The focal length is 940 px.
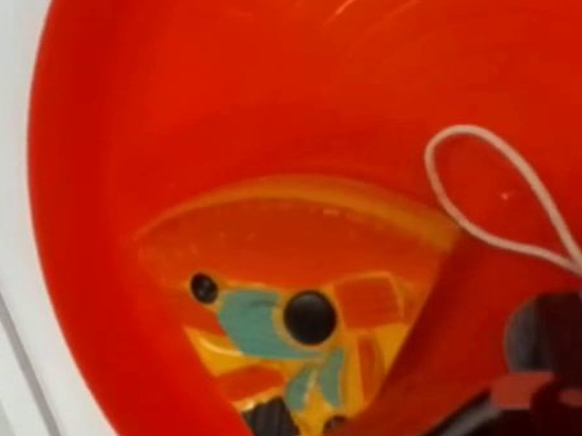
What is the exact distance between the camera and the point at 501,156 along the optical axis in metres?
0.183

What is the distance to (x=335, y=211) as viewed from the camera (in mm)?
178

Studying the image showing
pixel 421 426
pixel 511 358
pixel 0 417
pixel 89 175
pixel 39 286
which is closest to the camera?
pixel 421 426

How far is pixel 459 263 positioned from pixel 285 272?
0.035 m

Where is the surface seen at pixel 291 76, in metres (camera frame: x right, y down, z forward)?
(0.001, -0.028, 0.192)

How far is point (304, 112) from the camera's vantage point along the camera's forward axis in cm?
19.3

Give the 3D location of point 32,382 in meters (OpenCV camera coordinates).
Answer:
(-0.059, 0.038, 0.230)

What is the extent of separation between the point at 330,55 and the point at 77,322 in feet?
0.241

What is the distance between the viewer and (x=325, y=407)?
0.185 m

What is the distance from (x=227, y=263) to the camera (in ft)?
0.611

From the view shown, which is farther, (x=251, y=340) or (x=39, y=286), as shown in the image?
(x=39, y=286)

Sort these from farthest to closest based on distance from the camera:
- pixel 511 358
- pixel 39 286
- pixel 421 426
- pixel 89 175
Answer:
pixel 39 286, pixel 89 175, pixel 511 358, pixel 421 426

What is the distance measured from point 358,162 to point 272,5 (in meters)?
0.035

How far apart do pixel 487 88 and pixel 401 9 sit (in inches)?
0.88

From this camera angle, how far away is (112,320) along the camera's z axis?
203mm

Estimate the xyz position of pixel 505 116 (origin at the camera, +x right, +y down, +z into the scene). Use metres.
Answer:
(0.042, -0.020, 0.181)

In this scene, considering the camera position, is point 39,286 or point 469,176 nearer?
point 469,176

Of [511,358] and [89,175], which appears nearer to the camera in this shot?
[511,358]

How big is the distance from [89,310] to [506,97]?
0.094 m

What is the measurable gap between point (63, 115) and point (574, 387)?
0.377 ft

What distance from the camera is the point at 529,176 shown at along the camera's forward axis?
18.1 centimetres

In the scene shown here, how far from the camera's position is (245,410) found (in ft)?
0.635

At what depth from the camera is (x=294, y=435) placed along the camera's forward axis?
0.190 metres
